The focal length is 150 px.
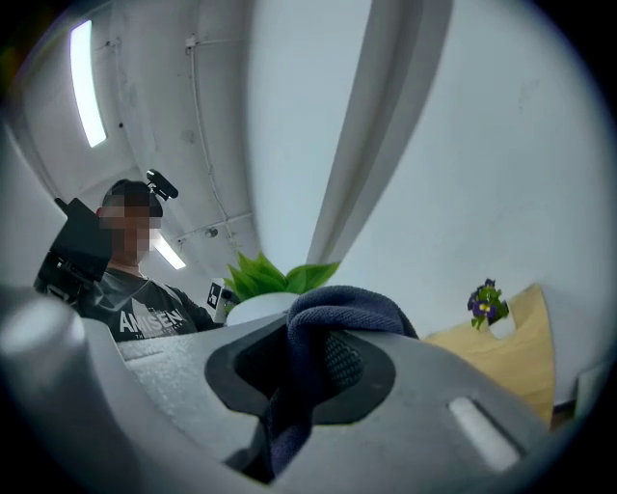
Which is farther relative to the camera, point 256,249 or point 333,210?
point 256,249

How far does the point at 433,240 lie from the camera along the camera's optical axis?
16.34 inches

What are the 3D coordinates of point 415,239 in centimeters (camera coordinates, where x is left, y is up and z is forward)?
(-41.0, 1.7, 47.4)

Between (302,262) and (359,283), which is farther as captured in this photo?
(302,262)

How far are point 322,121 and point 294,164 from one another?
0.308m

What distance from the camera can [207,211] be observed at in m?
2.137

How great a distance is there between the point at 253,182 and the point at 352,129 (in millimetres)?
1540

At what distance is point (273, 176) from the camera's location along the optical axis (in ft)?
3.404

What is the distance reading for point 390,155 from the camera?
0.438 metres

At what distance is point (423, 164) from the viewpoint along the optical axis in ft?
1.169

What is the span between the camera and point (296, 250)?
1.140 meters

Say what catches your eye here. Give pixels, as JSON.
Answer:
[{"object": "dark blue fabric cloth", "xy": [347, 310]}, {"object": "potted plant", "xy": [275, 281]}]

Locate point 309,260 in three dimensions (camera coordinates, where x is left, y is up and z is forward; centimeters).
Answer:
(-2.1, -12.4, 108.0)

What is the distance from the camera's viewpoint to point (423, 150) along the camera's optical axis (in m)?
0.336

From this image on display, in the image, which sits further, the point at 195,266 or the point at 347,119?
the point at 195,266

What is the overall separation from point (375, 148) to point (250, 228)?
2638 millimetres

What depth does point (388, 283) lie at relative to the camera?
25.78 inches

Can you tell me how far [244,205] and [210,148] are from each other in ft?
3.385
